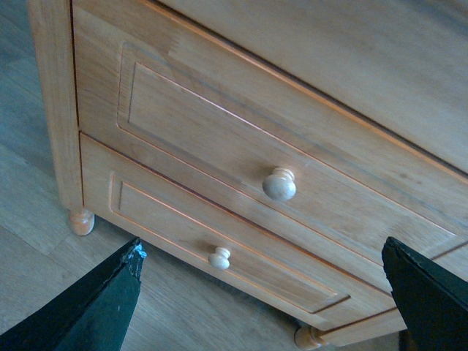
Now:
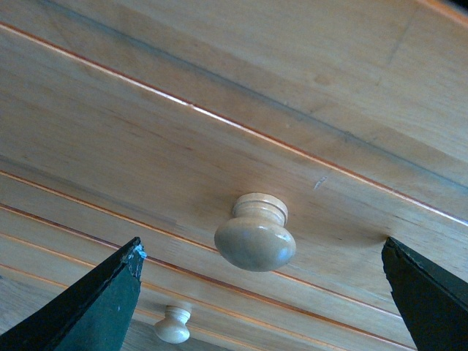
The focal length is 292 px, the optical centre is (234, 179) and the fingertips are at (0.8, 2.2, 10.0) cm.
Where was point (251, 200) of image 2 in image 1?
[279, 170]
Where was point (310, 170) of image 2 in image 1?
[303, 158]
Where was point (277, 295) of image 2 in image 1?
[285, 233]
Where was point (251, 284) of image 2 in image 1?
[272, 225]
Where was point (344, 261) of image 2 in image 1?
[320, 207]
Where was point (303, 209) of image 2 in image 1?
[300, 176]
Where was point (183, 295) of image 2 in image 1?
[229, 237]
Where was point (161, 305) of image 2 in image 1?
[213, 246]
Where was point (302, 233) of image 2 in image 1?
[300, 190]
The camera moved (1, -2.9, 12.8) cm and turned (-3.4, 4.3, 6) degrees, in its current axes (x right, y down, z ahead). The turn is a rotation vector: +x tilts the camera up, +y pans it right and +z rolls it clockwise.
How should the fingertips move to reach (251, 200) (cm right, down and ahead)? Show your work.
Same point in image 1: (279, 170)
Lens distortion: small
Corrected for the turn = (279, 170) rotated by (3.4, -4.3, -6) degrees = (255, 149)
Parallax in y = 149 - 200 = -51 px
Pixels from centre = 149 - 179 = -30 px
Depth = (focal length * move down - pixels from centre * move ahead) / parallax = (292 * (-2.9) - (-30) * 12.8) / (-51) = (-846.8 - (-384)) / (-51) = -462.8 / (-51) = 9.1 cm
Right of the camera = (x - centre x) * depth / focal length = (251 - 234) * 9.1 / 292 = 0.5 cm
Down from the camera = (y - centre y) * depth / focal length = (200 - 179) * 9.1 / 292 = 0.7 cm
Offset = (right, down, depth) - fingertips = (0.5, 0.7, 9.1) - (0.8, 2.2, 10.0) = (-0.3, -1.5, -0.9) cm
Is that point where the fingertips would close? no
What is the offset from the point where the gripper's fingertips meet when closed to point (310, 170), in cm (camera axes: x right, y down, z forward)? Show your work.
Same point in image 1: (303, 158)
Lens distortion: small
Corrected for the turn = (303, 158) rotated by (3.4, -4.3, -6) degrees = (277, 135)
Parallax in y = 135 - 170 = -35 px
Pixels from centre = 135 - 179 = -44 px
Depth = (focal length * move down - pixels from centre * move ahead) / parallax = (292 * (-2.9) - (-44) * 12.8) / (-35) = (-846.8 - (-563.2)) / (-35) = -283.6 / (-35) = 8.1 cm
Right of the camera = (x - centre x) * depth / focal length = (310 - 234) * 8.1 / 292 = 2.1 cm
Down from the camera = (y - centre y) * depth / focal length = (170 - 179) * 8.1 / 292 = -0.2 cm
Offset = (right, down, depth) - fingertips = (2.1, -0.2, 8.1) - (0.8, 2.2, 10.0) = (1.3, -2.4, -1.9) cm
Is that point where the fingertips would close? no
